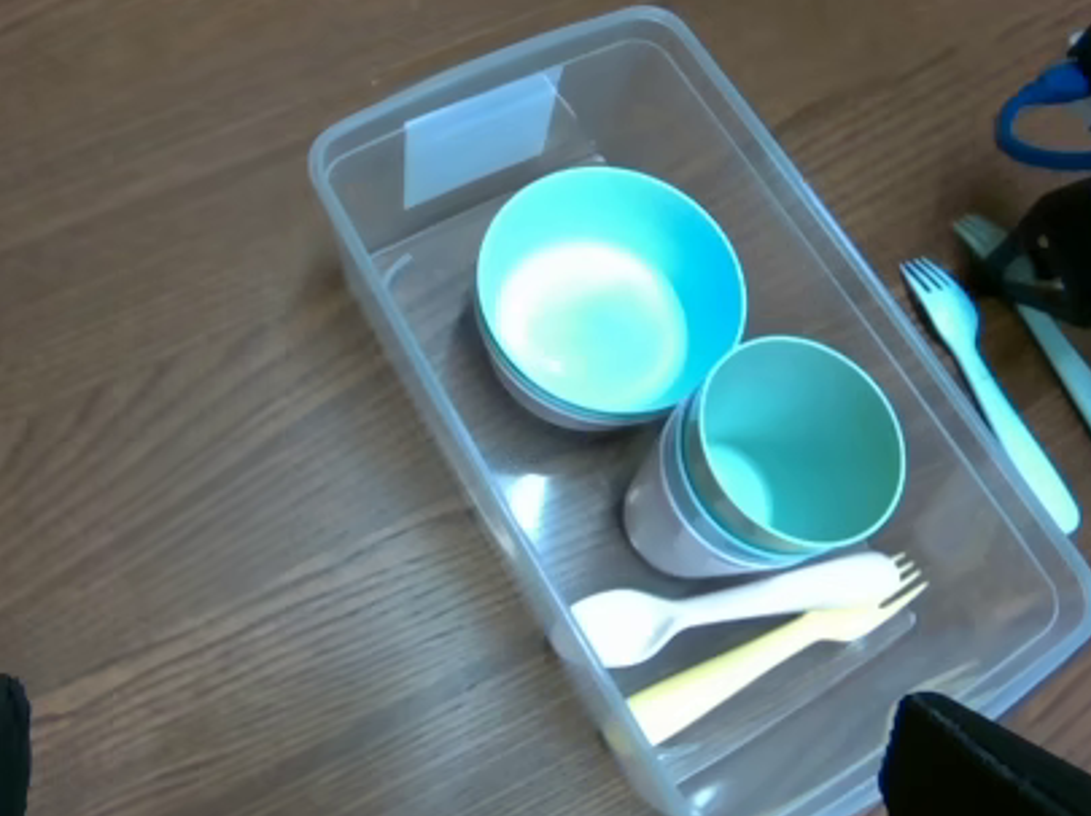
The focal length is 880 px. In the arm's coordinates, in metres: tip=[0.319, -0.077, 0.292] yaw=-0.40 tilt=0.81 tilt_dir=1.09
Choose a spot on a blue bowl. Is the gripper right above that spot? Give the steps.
Blue bowl: at (610, 278)
Spot straight below the gripper: (393, 725)
Offset right in the image ≈ 0.100 m
Offset up in the image ≈ 0.211 m
Image right, in the arm's axes = (cos(yaw), sin(yaw)) = (cos(-0.40), sin(-0.40)) = (0.921, -0.389)
Image up, in the arm's axes = (-sin(yaw), cos(yaw)) = (0.389, 0.921)
Move = offset right * image right + offset up * image up = 0.100 * (0.921, -0.389) + 0.211 * (0.389, 0.921) = (0.174, 0.155) m
Target = tip + move = (0.319, -0.077) + (0.174, 0.155) = (0.493, 0.078) m
Distance to move = sqrt(0.174^2 + 0.155^2) = 0.233 m
Lined up (within 0.02 m)? 0.233 >= 0.02, so no
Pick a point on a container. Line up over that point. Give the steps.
Container: at (599, 95)
Spot straight below the gripper: (393, 725)
Offset right in the image ≈ 0.088 m
Offset up in the image ≈ 0.289 m
Image right, in the arm's axes = (cos(yaw), sin(yaw)) = (cos(-0.40), sin(-0.40)) = (0.921, -0.389)
Image up, in the arm's axes = (-sin(yaw), cos(yaw)) = (0.389, 0.921)
Move = offset right * image right + offset up * image up = 0.088 * (0.921, -0.389) + 0.289 * (0.389, 0.921) = (0.193, 0.232) m
Target = tip + move = (0.319, -0.077) + (0.193, 0.232) = (0.512, 0.155) m
Distance to move = sqrt(0.193^2 + 0.232^2) = 0.302 m
Lined up before moving (within 0.02 m)? 0.302 >= 0.02, so no
